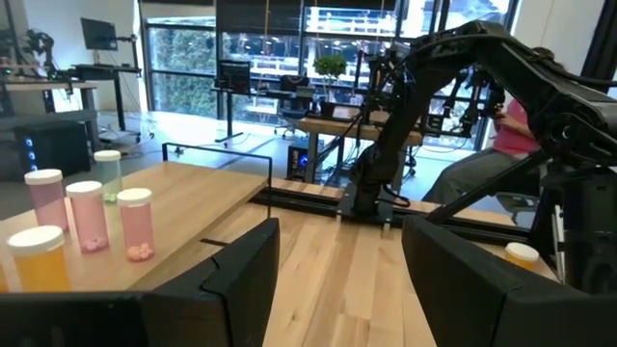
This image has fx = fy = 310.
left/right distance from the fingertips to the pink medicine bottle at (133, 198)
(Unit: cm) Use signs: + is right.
-16.0
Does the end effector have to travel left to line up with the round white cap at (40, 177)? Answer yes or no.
yes
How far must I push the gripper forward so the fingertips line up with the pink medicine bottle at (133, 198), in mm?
141
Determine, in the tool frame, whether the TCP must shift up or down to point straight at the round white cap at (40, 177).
down
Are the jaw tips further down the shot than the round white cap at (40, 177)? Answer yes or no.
yes
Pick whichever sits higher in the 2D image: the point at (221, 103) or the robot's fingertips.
the point at (221, 103)
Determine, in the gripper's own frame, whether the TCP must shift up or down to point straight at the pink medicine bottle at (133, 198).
down
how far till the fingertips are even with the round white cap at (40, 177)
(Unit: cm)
17.3
